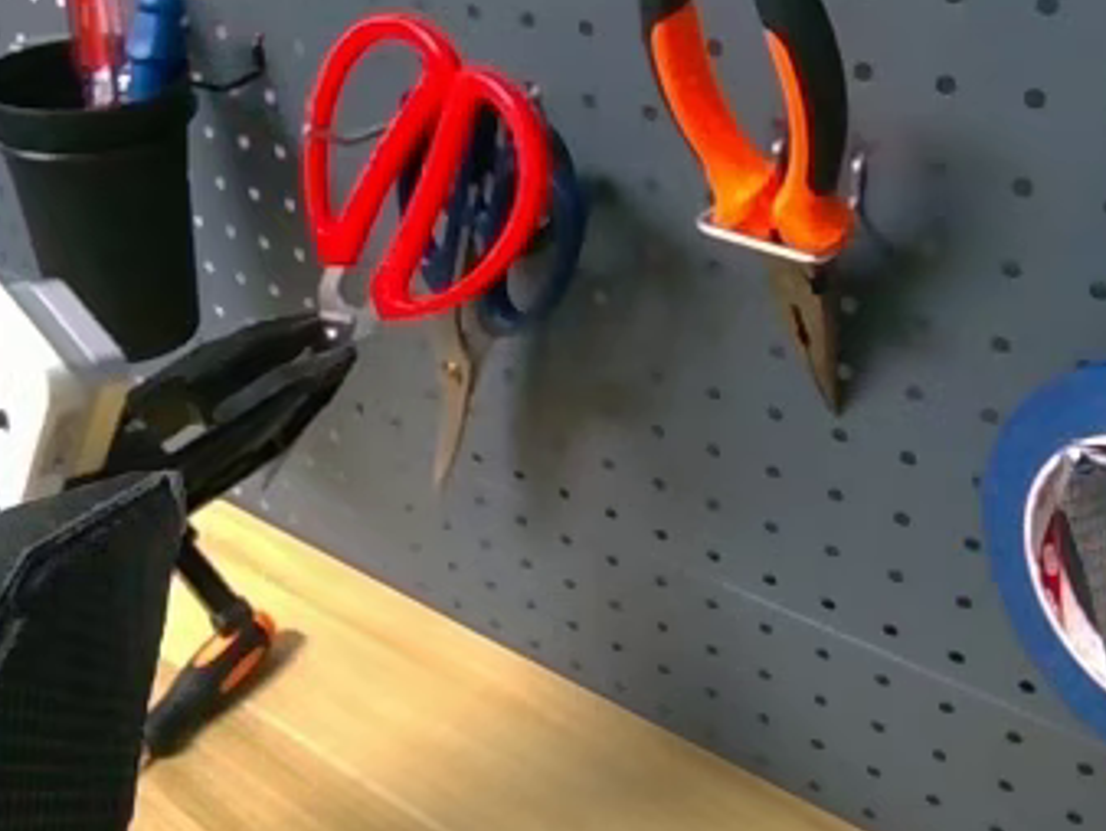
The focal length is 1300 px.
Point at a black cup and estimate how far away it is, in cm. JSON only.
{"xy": [129, 276], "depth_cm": 51.8}
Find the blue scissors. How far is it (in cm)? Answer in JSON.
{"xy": [485, 181], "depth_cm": 42.5}
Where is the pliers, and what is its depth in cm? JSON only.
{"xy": [777, 211], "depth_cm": 34.0}
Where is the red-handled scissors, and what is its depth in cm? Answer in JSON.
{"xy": [430, 139], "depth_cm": 40.2}
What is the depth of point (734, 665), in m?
0.528
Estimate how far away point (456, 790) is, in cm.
54.2
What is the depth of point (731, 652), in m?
0.526
